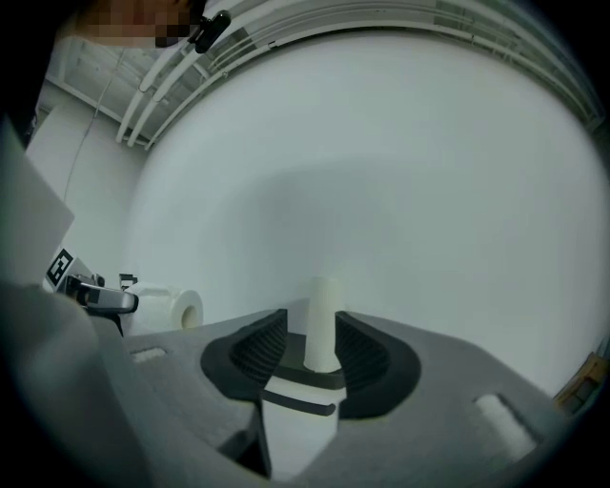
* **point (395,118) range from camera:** 23.5 centimetres
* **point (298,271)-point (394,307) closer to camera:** point (394,307)
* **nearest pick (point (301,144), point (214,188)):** point (301,144)
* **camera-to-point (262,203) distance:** 30.0 centimetres
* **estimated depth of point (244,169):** 35.2 centimetres
